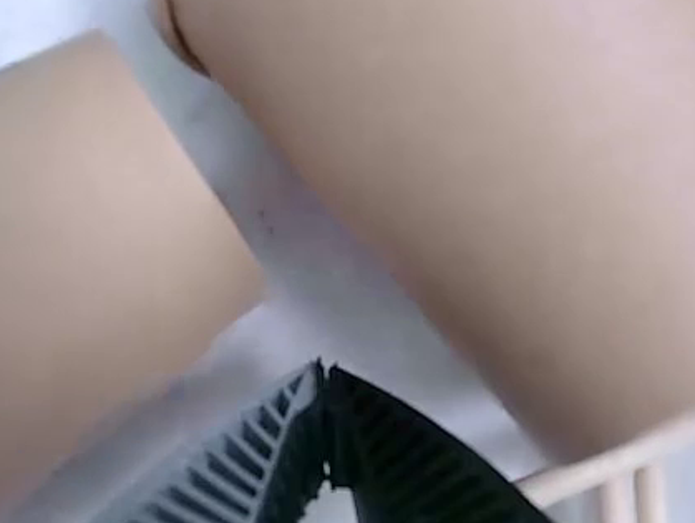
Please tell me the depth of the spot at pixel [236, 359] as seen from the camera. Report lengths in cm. 14.2
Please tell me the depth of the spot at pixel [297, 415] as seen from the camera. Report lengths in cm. 10.9
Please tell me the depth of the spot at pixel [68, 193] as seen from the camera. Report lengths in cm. 9.6
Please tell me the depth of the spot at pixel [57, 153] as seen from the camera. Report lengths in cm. 9.8
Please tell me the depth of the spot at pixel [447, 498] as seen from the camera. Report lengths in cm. 9.4
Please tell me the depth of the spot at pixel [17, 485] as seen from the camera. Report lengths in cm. 10.6
